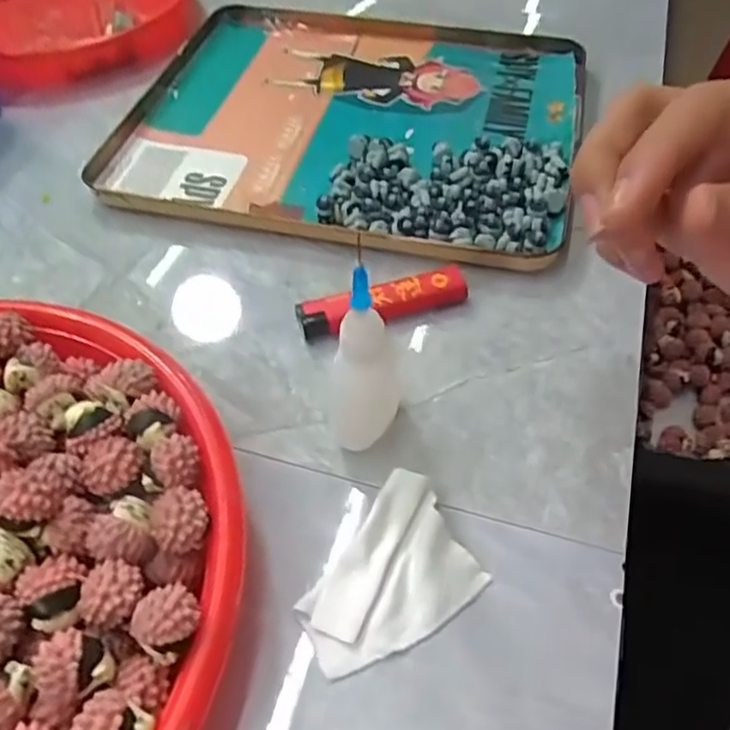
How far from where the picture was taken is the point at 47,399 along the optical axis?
23.7 centimetres

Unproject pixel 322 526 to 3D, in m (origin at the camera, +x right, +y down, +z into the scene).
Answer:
(-0.016, 0.060, 0.243)

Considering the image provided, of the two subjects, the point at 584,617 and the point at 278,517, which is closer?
the point at 584,617

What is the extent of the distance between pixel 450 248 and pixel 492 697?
19.1 cm

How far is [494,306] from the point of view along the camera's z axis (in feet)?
0.993

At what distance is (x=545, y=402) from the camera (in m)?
0.271

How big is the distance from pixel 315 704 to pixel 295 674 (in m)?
0.011

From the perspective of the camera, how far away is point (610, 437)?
26.0 cm

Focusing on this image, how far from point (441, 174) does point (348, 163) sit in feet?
0.172

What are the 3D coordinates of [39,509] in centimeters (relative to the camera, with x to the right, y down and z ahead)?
(-10.1, 4.5, 20.3)

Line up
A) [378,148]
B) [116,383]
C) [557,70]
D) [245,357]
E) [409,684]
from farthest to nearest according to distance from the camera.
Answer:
[557,70] > [378,148] > [245,357] > [116,383] > [409,684]

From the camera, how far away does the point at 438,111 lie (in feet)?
1.298

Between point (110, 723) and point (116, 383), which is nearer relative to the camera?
point (110, 723)

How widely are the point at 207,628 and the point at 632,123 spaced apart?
19.5cm

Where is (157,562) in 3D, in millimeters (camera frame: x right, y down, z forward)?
(-68, 64, 214)

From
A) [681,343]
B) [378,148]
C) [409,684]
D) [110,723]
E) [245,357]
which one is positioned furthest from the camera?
[681,343]

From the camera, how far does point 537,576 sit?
0.229 meters

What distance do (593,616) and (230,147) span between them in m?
0.307

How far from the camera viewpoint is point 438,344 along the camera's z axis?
0.953ft

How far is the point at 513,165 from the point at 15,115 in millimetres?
317

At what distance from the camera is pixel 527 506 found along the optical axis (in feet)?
0.802

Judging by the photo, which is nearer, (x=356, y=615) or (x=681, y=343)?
(x=356, y=615)

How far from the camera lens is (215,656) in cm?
19.1
